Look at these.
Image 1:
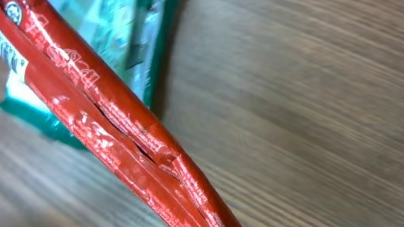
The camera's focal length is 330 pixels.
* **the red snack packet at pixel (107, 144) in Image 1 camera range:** 5 inches
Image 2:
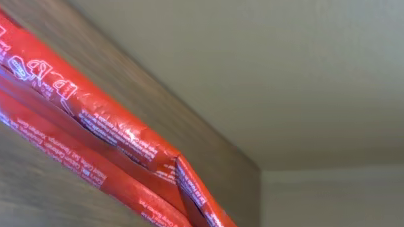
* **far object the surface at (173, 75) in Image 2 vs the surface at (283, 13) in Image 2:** the surface at (173, 75) in Image 2
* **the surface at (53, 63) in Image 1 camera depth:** 5 inches
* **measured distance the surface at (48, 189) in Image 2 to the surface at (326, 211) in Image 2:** 23 inches
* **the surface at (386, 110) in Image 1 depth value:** 8 inches
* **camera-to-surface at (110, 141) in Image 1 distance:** 5 inches
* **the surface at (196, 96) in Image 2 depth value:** 18 inches
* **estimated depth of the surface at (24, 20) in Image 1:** 5 inches
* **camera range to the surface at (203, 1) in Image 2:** 11 inches
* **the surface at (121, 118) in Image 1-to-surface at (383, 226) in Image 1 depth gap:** 3 inches
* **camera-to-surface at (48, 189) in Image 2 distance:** 10 inches
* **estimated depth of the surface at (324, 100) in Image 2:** 17 inches
